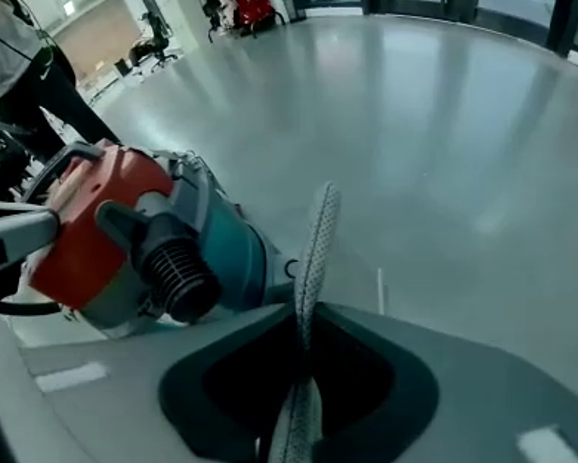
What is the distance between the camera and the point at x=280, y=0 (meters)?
That's 1.55 meters.

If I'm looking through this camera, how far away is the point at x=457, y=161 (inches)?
Its depth is about 20 inches.

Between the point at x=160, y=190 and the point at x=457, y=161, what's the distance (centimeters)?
Just about 69 centimeters.

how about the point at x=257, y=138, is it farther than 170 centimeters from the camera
No.

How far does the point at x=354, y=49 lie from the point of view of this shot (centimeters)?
About 101 centimeters from the camera.

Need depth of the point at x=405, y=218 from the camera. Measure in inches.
Maybe 19 inches.

